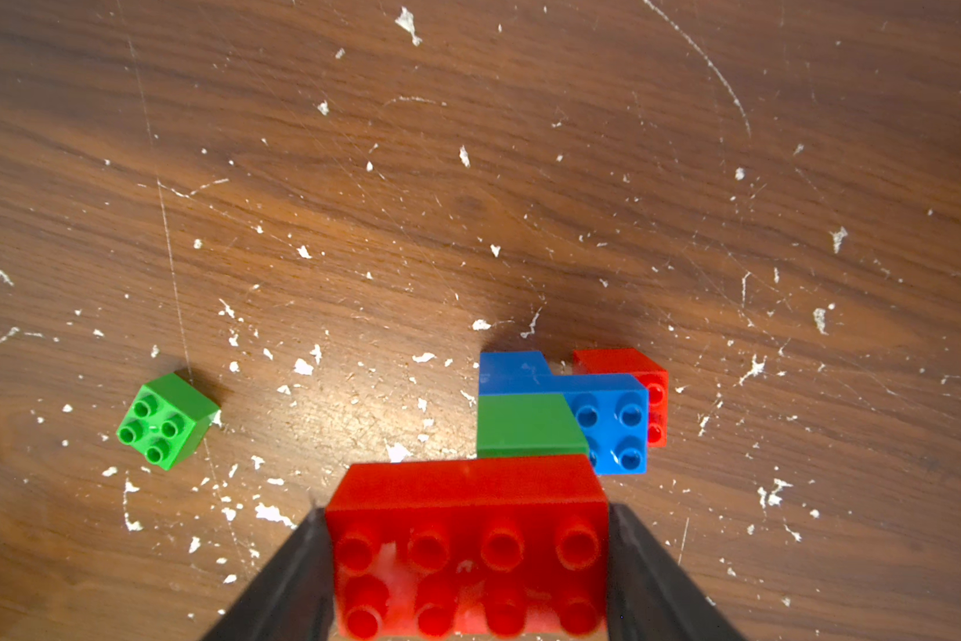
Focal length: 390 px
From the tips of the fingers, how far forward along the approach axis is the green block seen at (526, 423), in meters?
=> roughly 0.032 meters
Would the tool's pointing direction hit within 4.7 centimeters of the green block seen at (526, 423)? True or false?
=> true
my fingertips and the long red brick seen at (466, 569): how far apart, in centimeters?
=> roughly 1.2 centimeters
